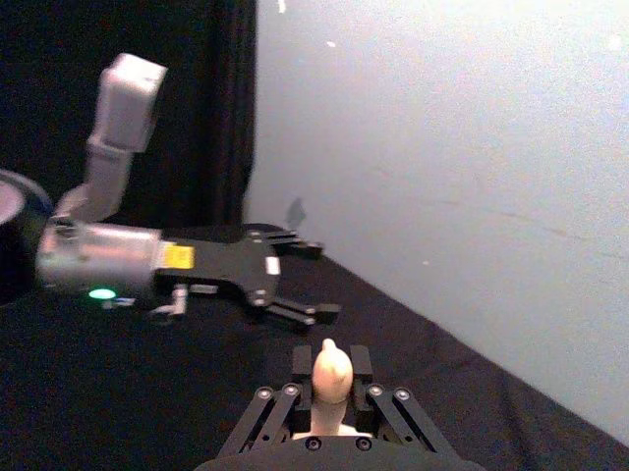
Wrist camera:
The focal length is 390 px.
**Along the optical axis, what's the offset from the spot at pixel 37,209 to the spot at pixel 314,243 (m)? Roughly is fine.**
The spot at pixel 314,243 sits 0.10 metres further back.

**From where this photo was taken, how far away is the spot at pixel 456,436 (m)? Roughly is fine.**
I'd estimate 0.35 metres.

**Determine whether the spot at pixel 492,204 or the spot at pixel 196,381 is closer to the camera.**
The spot at pixel 196,381, by the look of it.

**Depth reading at the spot at pixel 414,32 (m)? Roughly is fine.**
The depth is 0.53 metres.

